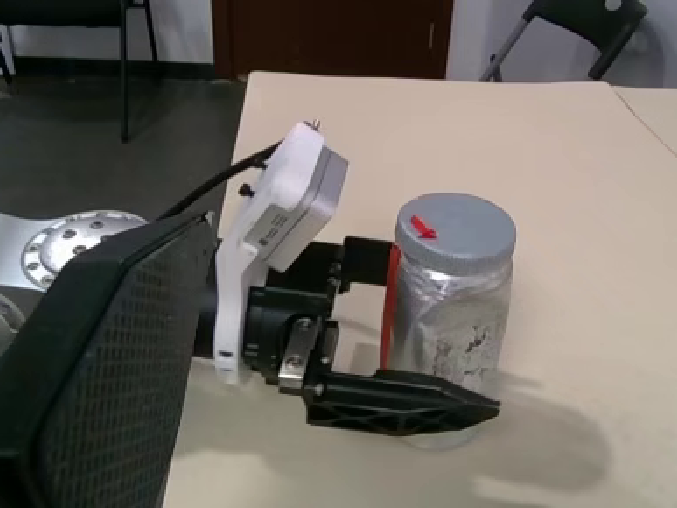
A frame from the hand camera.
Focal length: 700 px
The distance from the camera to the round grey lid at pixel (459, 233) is twenty-eight centimetres.
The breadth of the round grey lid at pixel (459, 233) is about five centimetres.
